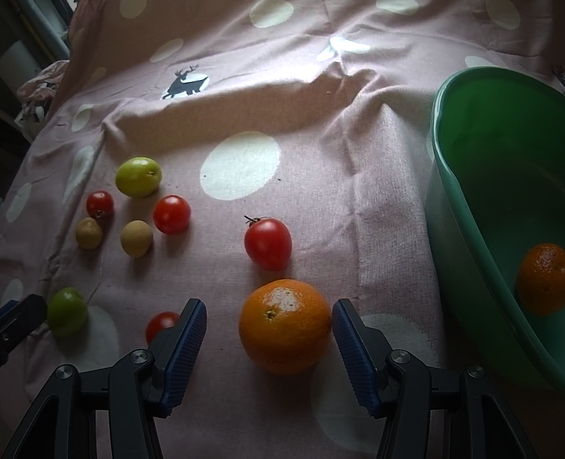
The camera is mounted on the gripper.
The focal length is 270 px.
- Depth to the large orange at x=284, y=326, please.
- 0.106 m
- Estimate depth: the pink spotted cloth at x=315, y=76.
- 0.198 m
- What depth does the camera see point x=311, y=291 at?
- 0.120 m
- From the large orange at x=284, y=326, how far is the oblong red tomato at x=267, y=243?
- 0.054 m
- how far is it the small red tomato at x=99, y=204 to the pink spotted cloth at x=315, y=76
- 0.213 m
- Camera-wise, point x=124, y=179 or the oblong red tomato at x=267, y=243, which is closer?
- the oblong red tomato at x=267, y=243
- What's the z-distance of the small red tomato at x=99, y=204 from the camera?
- 0.198 m
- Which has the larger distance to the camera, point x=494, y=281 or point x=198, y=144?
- point x=198, y=144
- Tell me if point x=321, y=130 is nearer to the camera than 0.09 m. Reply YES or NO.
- NO
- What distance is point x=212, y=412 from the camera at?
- 0.125 m
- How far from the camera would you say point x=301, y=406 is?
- 0.118 m
